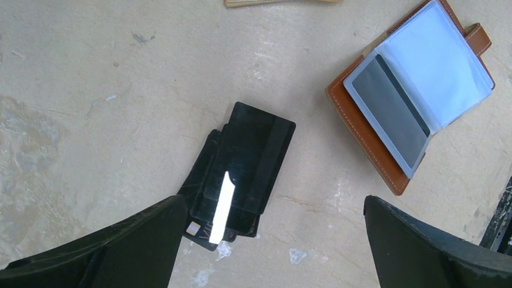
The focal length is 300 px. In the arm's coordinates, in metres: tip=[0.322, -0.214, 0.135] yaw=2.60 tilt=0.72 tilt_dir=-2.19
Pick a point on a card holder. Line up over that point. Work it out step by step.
Card holder: pixel (386, 166)
Going straight down, the gripper lands at: (270, 165)
Error right in the picture ≈ 0.089 m
Error up in the picture ≈ 0.005 m
Picture right, in the arm's axes = (cos(yaw), sin(yaw)) = (cos(2.60), sin(2.60)) = (-0.857, 0.516)
Picture up, in the arm's axes = (-sin(yaw), cos(yaw)) = (-0.516, -0.857)
Move = error right × picture right + error up × picture up = 0.089 × (-0.857, 0.516) + 0.005 × (-0.516, -0.857) = (-0.079, 0.042) m
Goal = tip + move = (0.322, -0.214) + (-0.079, 0.042) = (0.243, -0.172) m
Distance to move = √((-0.079)² + 0.042²) = 0.089 m
Lined up before the move (within 0.02 m)? 0.089 ≥ 0.02, so no
